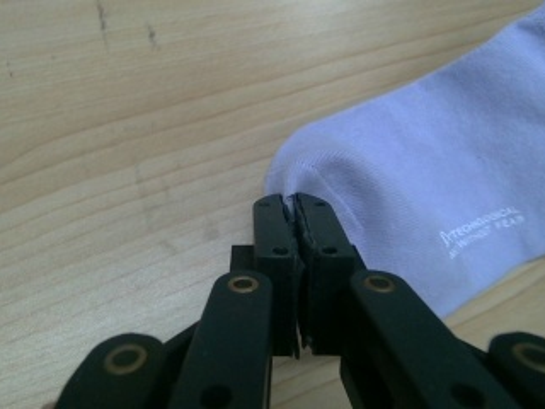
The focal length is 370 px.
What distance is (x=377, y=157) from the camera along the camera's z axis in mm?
136

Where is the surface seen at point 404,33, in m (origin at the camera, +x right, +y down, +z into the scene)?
(0.065, -0.085, 0.187)

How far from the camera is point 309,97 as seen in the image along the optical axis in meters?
0.165

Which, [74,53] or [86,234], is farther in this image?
[74,53]

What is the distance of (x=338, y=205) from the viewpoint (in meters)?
0.122

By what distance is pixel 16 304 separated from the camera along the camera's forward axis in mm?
119

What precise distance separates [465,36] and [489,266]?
0.124 meters

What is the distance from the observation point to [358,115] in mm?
153

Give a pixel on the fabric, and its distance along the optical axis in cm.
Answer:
(467, 171), 14.8 cm

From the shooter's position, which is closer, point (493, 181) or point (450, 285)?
point (450, 285)

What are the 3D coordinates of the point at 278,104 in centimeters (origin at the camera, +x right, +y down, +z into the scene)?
(0.2, -4.4, 16.2)

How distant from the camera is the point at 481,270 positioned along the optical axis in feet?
0.417

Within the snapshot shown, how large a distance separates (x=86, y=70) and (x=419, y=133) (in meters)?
0.145

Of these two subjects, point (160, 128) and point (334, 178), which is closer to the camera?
point (334, 178)

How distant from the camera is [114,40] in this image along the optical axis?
165 millimetres

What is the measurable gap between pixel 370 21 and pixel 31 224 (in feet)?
0.587

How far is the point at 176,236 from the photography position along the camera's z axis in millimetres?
134

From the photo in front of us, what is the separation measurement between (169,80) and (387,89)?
99 millimetres
